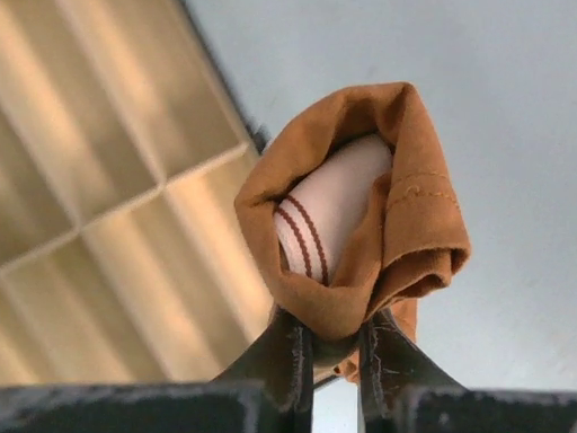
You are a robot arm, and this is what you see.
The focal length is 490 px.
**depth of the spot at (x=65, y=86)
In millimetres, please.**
About 331 mm.

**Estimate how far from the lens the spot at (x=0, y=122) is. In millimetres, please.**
About 323 mm.

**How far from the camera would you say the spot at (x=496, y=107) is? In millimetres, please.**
About 358 mm.

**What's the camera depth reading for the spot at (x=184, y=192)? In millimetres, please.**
About 353 mm.

